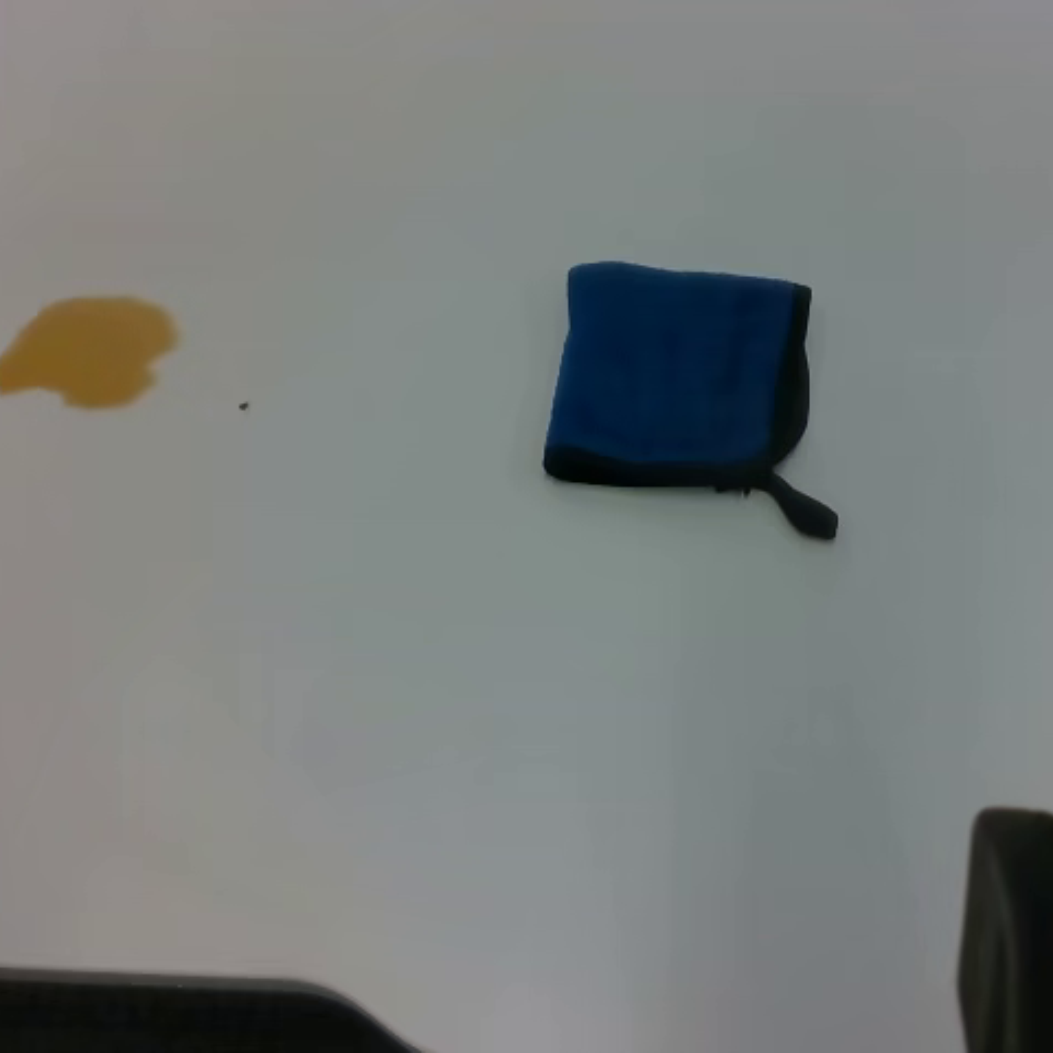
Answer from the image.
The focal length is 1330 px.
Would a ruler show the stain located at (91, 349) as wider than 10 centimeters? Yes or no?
No.
